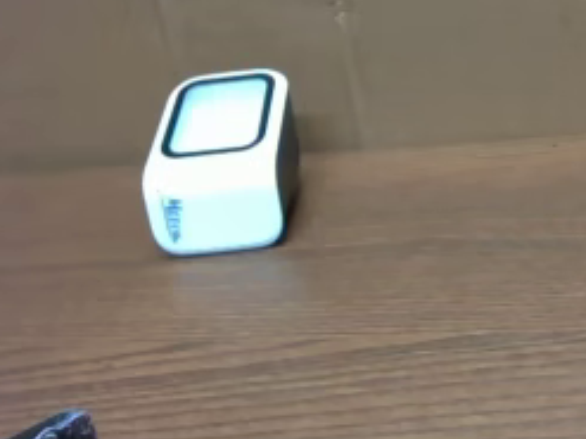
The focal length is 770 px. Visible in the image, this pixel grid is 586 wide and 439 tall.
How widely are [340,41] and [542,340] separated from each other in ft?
1.06

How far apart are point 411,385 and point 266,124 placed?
229mm

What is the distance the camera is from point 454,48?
0.59m

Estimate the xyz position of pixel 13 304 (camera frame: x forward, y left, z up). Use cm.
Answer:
(54.9, 17.3, -5.3)

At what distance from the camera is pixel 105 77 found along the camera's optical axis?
70.4 centimetres

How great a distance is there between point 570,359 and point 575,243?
110 mm

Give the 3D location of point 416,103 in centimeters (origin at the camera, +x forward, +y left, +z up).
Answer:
(62.3, -10.1, 9.5)

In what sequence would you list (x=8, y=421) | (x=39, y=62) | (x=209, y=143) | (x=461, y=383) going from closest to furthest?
(x=461, y=383)
(x=8, y=421)
(x=209, y=143)
(x=39, y=62)

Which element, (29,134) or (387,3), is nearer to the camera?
(387,3)

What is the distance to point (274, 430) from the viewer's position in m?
0.38

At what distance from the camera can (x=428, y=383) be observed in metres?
0.38

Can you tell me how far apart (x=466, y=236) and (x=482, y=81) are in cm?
16.3

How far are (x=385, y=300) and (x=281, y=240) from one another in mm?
116

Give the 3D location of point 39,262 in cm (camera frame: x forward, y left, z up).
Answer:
(59.8, 17.2, -2.9)

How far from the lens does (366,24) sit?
60.4cm

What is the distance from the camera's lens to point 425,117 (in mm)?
627

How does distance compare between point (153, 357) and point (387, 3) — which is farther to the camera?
point (387, 3)

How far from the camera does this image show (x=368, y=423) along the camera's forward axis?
36.8 cm

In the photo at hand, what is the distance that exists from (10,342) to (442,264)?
26.0cm

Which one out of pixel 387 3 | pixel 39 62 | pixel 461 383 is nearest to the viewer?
pixel 461 383

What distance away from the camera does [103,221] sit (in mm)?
632

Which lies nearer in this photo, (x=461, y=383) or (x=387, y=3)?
(x=461, y=383)

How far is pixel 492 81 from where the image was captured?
1.945 feet
